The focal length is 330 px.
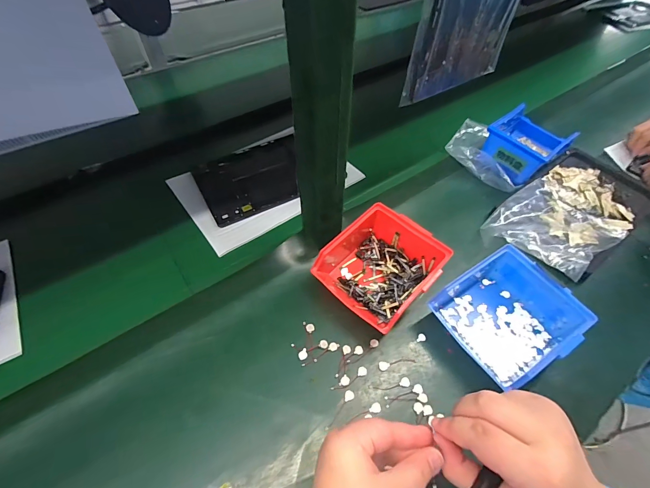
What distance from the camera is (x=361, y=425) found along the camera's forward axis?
23.4 centimetres

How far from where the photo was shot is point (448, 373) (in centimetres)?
37.9

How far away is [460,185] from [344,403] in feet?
1.31

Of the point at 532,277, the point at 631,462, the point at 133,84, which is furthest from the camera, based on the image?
the point at 631,462

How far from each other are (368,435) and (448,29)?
1.364 feet

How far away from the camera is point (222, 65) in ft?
2.80

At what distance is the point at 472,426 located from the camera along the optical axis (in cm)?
21.6

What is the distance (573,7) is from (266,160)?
1252 mm

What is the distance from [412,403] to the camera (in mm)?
357

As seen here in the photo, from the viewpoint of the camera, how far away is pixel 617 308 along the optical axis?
44.9cm

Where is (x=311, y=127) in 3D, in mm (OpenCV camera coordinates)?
(-13, -111, 314)

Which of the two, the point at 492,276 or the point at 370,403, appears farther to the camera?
the point at 492,276

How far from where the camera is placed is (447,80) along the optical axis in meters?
0.44

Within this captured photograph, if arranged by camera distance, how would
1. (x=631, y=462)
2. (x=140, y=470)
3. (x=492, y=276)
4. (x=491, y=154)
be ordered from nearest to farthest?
(x=140, y=470)
(x=492, y=276)
(x=491, y=154)
(x=631, y=462)

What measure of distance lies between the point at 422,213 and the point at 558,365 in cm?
27.1

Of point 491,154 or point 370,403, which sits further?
point 491,154

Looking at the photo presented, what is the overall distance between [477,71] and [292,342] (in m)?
0.45

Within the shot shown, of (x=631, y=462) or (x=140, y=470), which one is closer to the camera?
(x=140, y=470)

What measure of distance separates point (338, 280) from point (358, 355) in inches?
3.92

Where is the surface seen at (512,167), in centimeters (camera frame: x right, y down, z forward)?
(31.1, -12.8, 54.4)

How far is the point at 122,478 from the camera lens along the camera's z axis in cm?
34.8

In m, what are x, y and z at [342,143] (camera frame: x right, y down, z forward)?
(0.018, -0.105, 0.341)

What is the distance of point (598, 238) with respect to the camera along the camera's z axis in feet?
1.56
